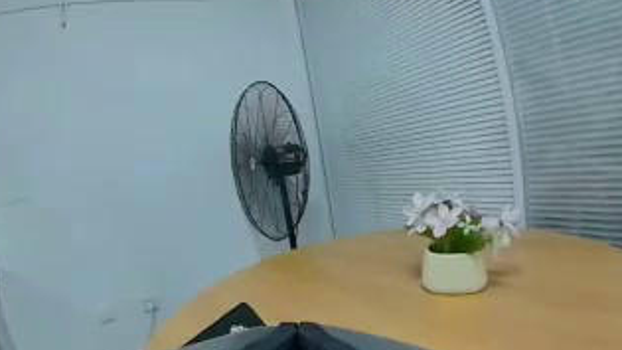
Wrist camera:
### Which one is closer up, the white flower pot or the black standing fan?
white flower pot

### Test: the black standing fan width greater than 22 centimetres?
Yes

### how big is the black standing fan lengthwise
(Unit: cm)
78.8

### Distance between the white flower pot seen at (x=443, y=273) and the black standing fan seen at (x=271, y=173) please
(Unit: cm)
105.8

